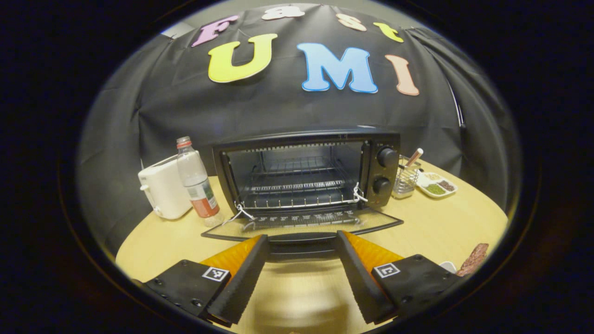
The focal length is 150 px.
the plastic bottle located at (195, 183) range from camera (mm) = 256
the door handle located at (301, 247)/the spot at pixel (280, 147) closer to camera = door handle located at (301, 247)
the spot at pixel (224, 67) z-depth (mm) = 440
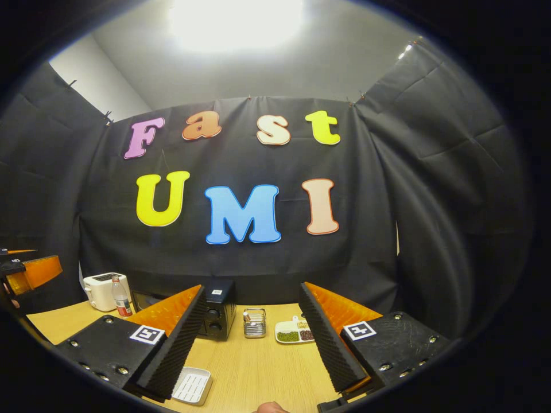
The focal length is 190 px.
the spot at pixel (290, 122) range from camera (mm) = 926
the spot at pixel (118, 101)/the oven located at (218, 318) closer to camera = oven located at (218, 318)
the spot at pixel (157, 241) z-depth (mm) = 729
